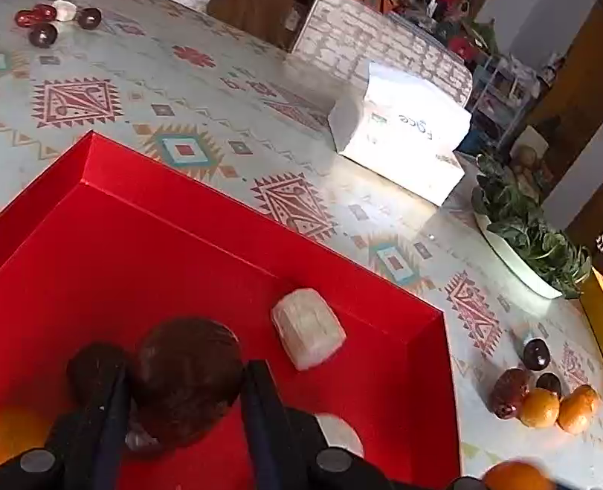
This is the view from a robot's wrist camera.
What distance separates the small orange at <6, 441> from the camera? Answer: Depth: 104 mm.
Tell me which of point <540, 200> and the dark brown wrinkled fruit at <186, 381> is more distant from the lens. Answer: It's point <540, 200>.
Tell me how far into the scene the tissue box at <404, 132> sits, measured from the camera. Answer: Somewhere near 448 mm.
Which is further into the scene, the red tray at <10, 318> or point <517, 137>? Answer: That would be point <517, 137>.
